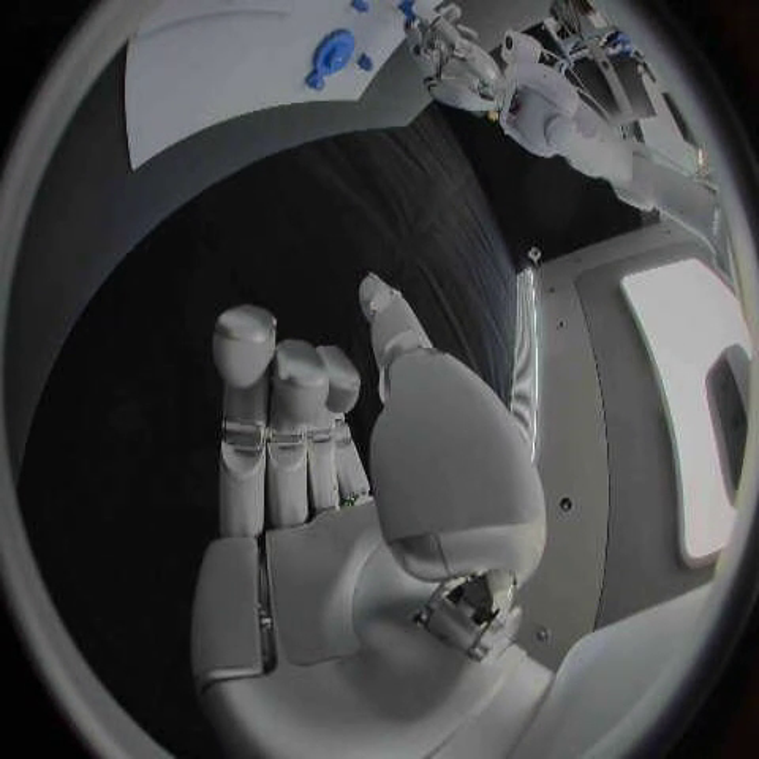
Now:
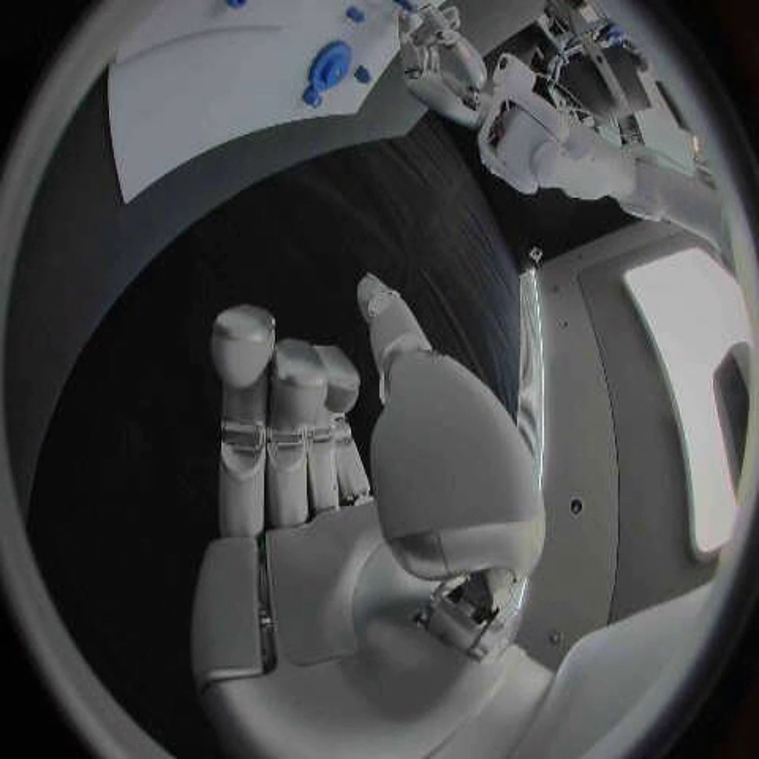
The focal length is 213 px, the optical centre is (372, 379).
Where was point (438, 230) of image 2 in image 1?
[438, 223]
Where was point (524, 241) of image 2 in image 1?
[523, 240]
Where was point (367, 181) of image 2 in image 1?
[368, 170]
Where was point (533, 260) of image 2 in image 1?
[531, 260]
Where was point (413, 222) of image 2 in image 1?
[413, 214]
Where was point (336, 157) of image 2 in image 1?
[337, 145]
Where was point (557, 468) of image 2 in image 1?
[548, 467]
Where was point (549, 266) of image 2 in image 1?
[547, 267]
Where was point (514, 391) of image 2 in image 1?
[508, 389]
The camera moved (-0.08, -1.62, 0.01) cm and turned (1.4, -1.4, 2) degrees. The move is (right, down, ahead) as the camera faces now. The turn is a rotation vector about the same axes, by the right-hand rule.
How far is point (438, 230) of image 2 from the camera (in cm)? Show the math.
In image 1: (438, 223)
Lens distortion: too large to triangulate
Depth ≈ 117.4 cm
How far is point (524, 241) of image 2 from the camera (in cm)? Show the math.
In image 1: (523, 240)
Lens distortion: too large to triangulate
Depth ≈ 218.4 cm
